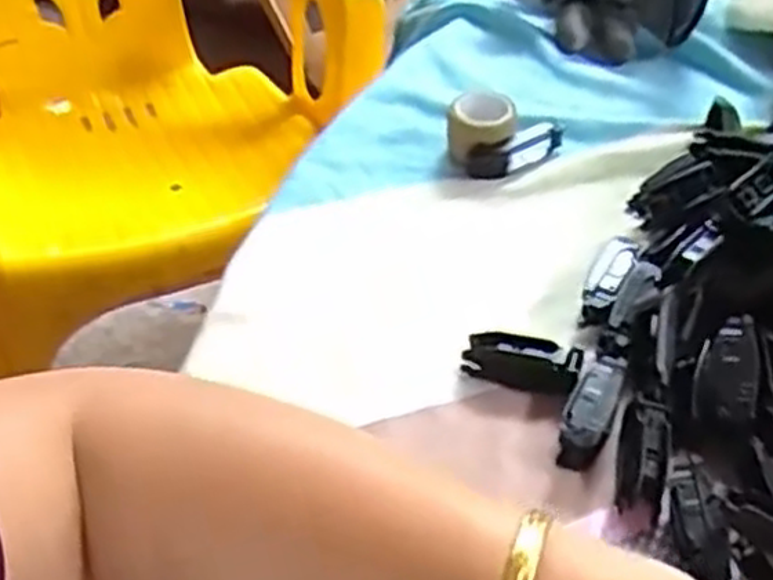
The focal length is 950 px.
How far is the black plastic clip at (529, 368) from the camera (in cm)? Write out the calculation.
Edge pixels: (463, 351), (579, 374)
True size: about 4.8 cm
Size in the image = sqrt((579 - 463)^2 + (374 - 351)^2) = 118 px
Distance = focal length * true size / size in the image = 950 * 4.8 / 118 = 38.6 cm
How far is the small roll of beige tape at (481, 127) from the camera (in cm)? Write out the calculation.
Edge pixels: (465, 92), (465, 164)
True size: about 3.6 cm
Size in the image = 164 - 92 = 72 px
Distance = focal length * true size / size in the image = 950 * 3.6 / 72 = 47.5 cm
